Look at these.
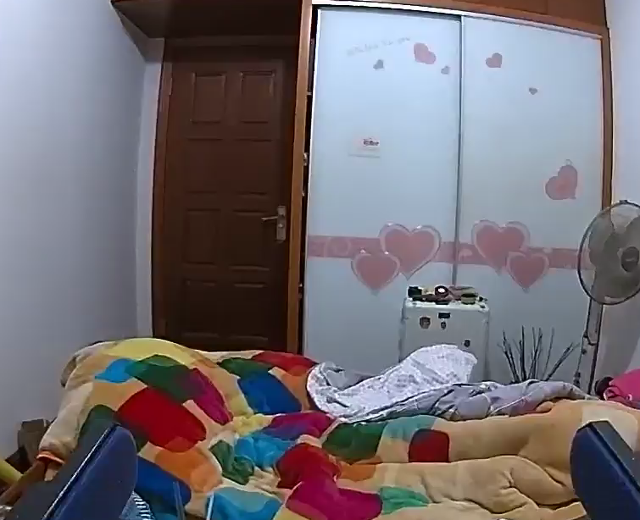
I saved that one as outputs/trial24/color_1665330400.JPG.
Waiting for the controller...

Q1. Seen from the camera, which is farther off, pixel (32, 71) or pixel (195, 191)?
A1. pixel (195, 191)

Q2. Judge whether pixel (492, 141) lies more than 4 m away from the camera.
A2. no

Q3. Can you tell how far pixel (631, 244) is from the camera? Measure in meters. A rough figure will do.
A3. approx. 1.9 m

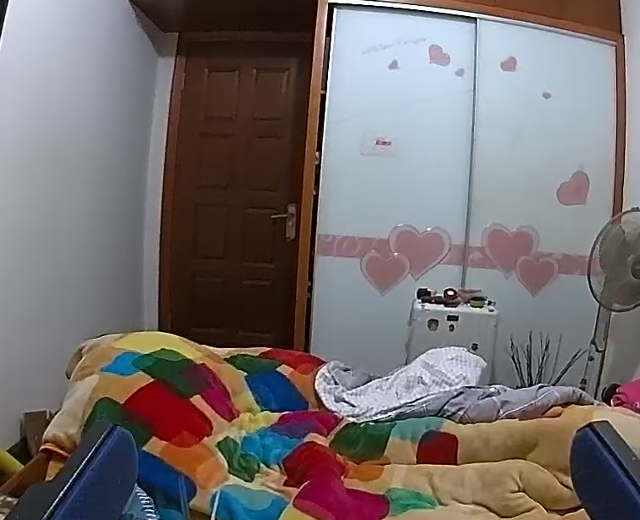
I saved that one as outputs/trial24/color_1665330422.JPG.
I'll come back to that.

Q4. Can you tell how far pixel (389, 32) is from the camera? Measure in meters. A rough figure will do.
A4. approx. 2.4 m

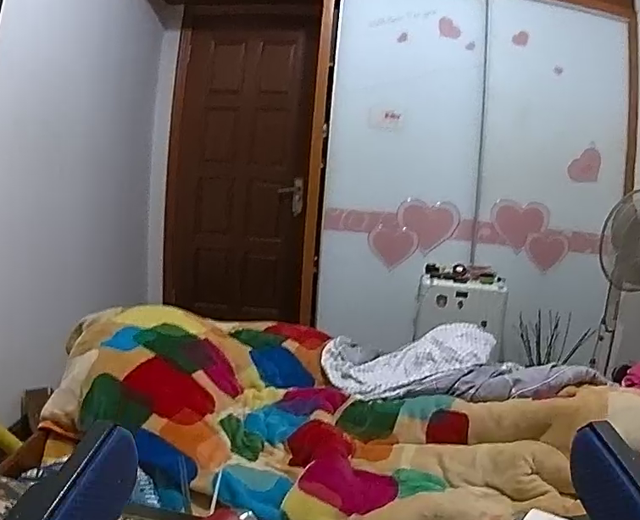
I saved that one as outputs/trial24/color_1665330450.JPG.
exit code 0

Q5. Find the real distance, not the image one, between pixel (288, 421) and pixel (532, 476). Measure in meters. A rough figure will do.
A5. approx. 0.5 m

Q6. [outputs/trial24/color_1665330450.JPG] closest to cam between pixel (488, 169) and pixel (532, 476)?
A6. pixel (532, 476)

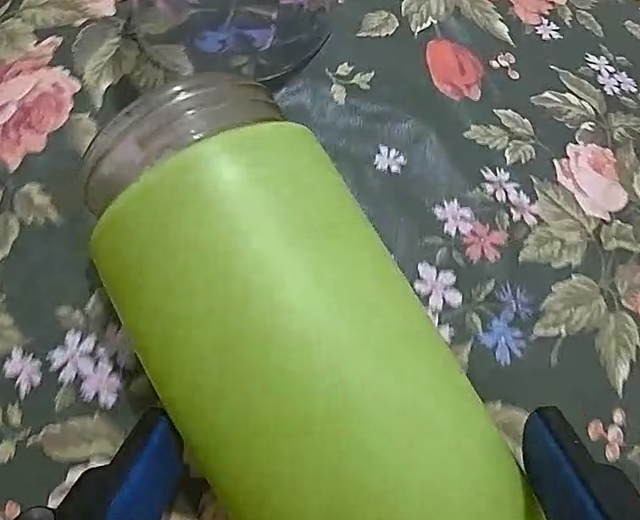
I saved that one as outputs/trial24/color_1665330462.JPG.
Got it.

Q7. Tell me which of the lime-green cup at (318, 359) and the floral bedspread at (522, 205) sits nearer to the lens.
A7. the lime-green cup

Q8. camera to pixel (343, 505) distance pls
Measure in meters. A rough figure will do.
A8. approx. 0.1 m

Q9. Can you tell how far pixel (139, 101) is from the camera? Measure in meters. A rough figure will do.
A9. approx. 0.1 m

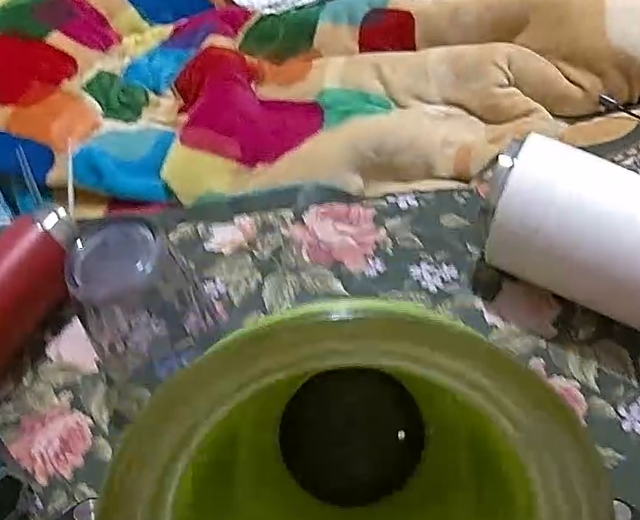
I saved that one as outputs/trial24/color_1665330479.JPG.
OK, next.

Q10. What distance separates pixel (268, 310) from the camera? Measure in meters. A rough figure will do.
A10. approx. 0.3 m

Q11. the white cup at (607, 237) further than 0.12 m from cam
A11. yes

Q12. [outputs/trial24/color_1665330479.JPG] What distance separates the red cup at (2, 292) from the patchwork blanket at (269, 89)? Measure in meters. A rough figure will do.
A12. approx. 0.5 m

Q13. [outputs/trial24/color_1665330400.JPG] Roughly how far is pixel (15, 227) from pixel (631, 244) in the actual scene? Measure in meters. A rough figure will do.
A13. approx. 2.4 m

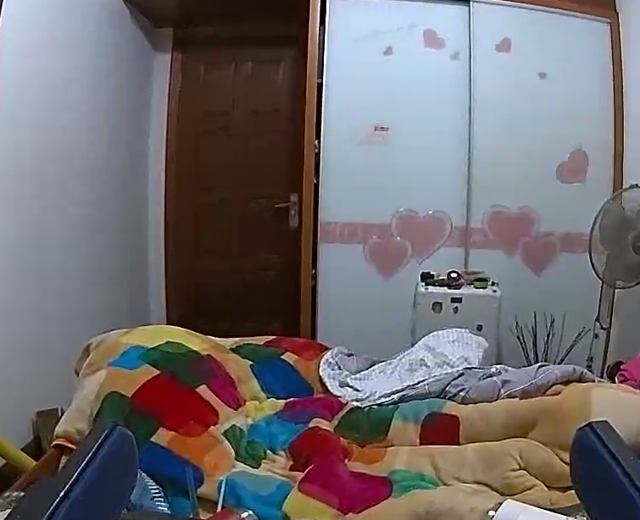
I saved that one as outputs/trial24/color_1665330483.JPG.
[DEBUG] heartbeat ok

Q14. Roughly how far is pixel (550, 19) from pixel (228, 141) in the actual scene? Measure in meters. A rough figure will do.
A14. approx. 2.0 m

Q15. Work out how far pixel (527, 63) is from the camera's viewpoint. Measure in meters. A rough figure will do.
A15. approx. 2.3 m

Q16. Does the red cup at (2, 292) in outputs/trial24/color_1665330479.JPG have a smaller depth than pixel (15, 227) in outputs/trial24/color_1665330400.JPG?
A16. yes

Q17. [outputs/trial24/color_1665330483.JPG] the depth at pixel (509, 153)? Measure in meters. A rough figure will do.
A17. approx. 2.4 m

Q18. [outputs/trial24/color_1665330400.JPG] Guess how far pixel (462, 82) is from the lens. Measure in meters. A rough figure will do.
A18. approx. 2.4 m

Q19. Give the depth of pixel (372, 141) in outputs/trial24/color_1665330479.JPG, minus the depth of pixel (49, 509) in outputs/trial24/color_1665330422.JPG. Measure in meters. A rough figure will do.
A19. 0.5 m

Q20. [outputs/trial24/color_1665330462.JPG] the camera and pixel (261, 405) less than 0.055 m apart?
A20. no

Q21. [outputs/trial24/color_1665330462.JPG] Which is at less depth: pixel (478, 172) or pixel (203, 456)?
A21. pixel (203, 456)

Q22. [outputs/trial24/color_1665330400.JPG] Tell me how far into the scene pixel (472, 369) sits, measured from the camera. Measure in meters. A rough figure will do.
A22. approx. 1.4 m

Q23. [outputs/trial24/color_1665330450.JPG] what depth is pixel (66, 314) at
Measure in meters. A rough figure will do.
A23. approx. 2.1 m

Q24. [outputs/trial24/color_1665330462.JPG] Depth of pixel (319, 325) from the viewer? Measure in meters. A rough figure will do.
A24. approx. 0.1 m

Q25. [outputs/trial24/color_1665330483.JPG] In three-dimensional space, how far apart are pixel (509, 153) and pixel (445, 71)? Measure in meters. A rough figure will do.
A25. approx. 0.5 m

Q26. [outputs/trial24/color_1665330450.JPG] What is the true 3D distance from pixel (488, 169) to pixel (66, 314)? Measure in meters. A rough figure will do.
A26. approx. 2.0 m

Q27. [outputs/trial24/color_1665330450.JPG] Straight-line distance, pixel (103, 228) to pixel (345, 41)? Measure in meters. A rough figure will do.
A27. approx. 1.5 m

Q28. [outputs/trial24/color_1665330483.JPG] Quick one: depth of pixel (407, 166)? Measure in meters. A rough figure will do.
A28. approx. 2.4 m

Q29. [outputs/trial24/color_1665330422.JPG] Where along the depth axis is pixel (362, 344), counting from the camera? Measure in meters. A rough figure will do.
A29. approx. 2.5 m

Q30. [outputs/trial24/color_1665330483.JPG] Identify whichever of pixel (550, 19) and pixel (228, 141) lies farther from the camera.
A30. pixel (228, 141)

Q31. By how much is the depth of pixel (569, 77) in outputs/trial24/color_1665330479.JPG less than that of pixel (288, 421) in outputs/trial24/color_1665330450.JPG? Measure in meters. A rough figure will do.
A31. 0.4 m

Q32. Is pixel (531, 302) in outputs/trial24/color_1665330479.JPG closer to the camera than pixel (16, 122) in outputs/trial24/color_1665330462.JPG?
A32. no

